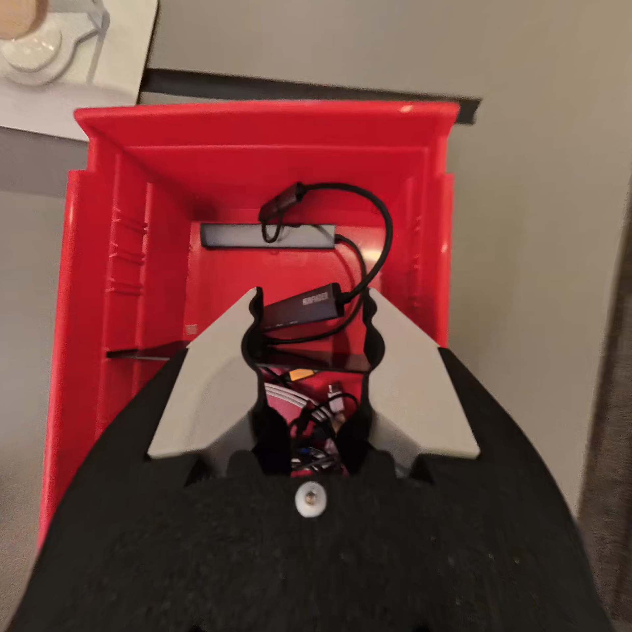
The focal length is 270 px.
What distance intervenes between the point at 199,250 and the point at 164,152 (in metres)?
0.087

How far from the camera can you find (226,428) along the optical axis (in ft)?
0.216

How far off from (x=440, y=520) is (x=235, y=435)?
4.7 cm

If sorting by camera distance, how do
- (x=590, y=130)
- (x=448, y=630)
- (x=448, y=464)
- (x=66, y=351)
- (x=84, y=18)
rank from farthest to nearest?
(x=84, y=18) > (x=590, y=130) > (x=66, y=351) > (x=448, y=464) > (x=448, y=630)

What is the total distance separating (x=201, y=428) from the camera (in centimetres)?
6.6

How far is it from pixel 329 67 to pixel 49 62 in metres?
0.269

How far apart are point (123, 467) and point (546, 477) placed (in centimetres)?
9.1

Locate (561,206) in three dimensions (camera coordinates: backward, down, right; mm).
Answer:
(-227, -93, 210)

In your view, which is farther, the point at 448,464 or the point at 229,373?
the point at 229,373

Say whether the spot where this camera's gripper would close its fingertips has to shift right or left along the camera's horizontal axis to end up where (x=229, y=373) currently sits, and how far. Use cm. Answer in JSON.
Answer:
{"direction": "left", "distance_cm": 2.6}

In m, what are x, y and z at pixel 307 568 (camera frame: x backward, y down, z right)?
(-0.041, 0.039, -0.001)

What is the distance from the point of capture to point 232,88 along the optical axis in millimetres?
252

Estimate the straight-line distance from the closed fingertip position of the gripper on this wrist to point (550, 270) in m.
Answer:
0.217

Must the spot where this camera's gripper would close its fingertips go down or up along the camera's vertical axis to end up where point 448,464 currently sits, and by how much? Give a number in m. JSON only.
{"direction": "down", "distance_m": 0.048}

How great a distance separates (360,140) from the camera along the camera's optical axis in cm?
15.9

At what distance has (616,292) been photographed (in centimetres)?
84.4

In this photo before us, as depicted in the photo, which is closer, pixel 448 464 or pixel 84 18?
pixel 448 464

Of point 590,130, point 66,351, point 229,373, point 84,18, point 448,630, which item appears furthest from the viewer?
point 84,18

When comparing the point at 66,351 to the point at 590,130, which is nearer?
the point at 66,351

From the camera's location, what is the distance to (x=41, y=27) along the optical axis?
256 millimetres

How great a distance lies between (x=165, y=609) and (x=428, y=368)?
77 millimetres

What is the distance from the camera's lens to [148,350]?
19.6 centimetres

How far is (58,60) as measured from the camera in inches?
10.08

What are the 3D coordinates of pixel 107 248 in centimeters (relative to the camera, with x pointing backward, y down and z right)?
(-17.0, -4.4, -13.4)

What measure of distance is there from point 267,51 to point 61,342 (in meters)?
0.299

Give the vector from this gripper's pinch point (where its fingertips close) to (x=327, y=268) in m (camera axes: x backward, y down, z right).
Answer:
(-0.089, -0.028, 0.011)

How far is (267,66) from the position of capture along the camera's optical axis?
0.249 m
